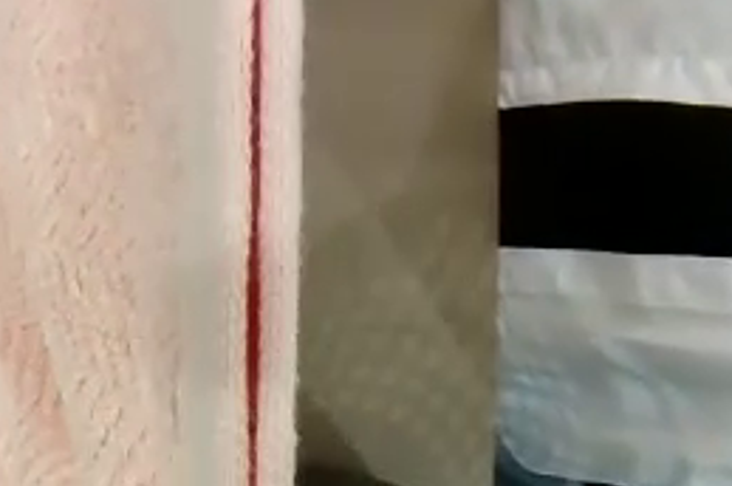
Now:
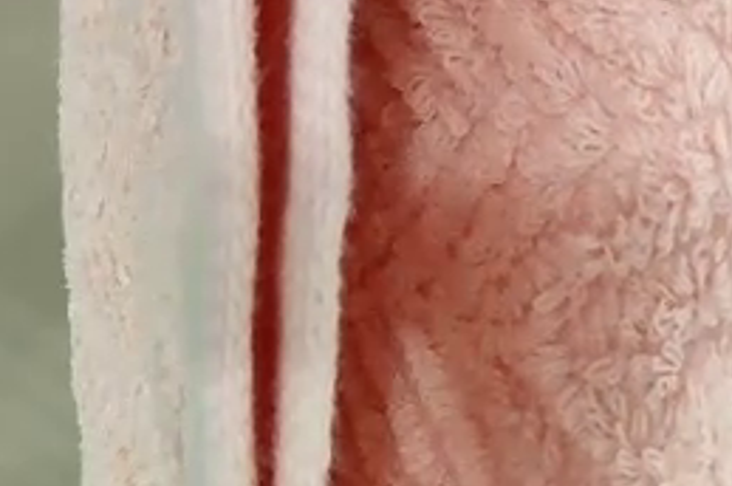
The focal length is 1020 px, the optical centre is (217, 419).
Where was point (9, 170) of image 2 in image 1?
out of view
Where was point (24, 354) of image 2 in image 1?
out of view
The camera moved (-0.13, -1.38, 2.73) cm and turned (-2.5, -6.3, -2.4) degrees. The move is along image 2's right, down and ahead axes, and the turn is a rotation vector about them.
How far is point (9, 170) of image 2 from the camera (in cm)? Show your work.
In image 1: out of view, so can't triangulate
Estimated depth ≈ 50.0 cm
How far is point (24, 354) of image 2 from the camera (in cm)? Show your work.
In image 1: out of view, so can't triangulate
Estimated depth ≈ 53.1 cm
